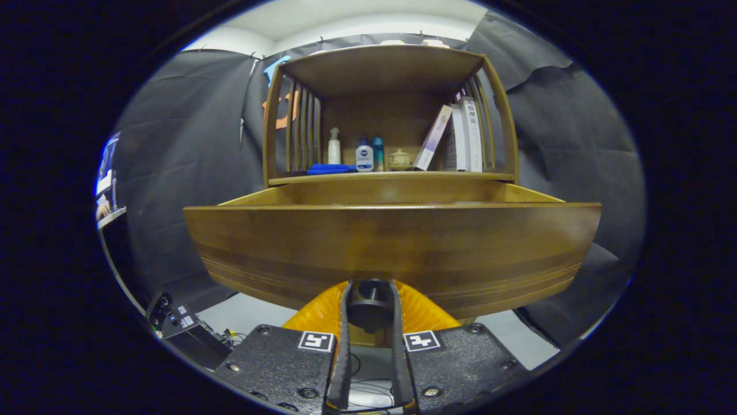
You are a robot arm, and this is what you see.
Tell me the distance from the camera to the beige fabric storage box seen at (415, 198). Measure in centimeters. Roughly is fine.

not visible

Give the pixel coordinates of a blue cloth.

(329, 169)

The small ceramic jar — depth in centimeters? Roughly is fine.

57

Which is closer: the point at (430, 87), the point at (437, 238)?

point at (437, 238)

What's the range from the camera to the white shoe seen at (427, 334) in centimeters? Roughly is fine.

not in the image

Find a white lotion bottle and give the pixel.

(364, 155)

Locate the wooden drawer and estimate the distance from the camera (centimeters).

(391, 248), 15 centimeters

